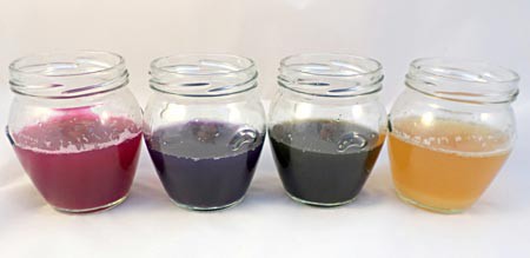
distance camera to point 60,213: 55.6 cm.
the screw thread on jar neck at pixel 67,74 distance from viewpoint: 54.8 cm.
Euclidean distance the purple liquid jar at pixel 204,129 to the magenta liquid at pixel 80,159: 7.5 cm.
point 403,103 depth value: 57.5 cm.
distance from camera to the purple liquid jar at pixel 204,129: 56.8 cm.
